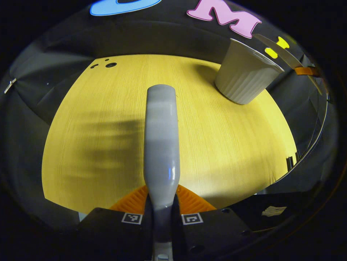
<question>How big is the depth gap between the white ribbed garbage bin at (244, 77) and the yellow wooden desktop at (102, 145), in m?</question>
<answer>Estimated 0.042 m.</answer>
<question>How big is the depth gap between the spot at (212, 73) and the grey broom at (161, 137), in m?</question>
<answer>Estimated 0.311 m.</answer>
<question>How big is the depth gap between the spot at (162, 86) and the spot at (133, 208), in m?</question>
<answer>Estimated 0.053 m.</answer>
